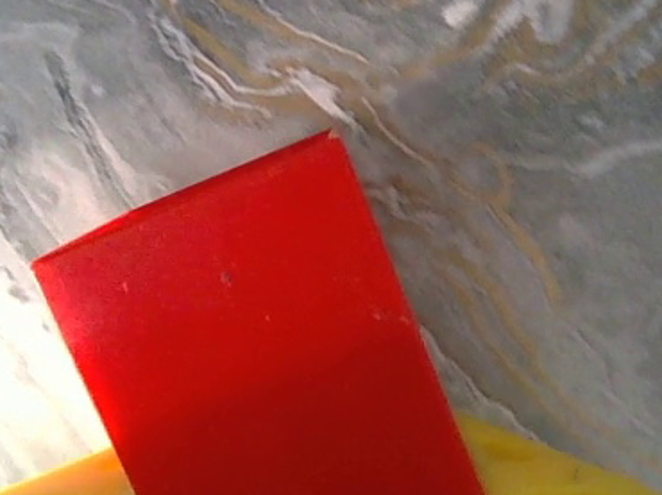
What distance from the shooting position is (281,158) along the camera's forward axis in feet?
0.212

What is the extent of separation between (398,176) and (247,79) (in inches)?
0.98

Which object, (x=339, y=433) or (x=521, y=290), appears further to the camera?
(x=521, y=290)

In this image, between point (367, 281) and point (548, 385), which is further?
point (548, 385)

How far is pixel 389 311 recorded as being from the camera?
0.067 m

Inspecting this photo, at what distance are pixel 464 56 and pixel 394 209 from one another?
0.023 m

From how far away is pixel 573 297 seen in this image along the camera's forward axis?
98 mm

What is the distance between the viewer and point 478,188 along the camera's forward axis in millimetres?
97

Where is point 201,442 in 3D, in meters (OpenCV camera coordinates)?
(-0.013, 0.019, 0.068)

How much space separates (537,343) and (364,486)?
4.0 centimetres

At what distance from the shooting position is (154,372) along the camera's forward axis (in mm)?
67

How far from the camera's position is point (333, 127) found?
0.097 m

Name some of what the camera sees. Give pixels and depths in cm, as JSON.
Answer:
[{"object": "red lego", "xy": [260, 376], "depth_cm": 6.7}]

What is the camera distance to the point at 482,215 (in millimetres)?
97

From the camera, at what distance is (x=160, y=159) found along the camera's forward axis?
0.323 feet

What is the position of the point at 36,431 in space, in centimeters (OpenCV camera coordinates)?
(-4.4, 2.8, 10.5)
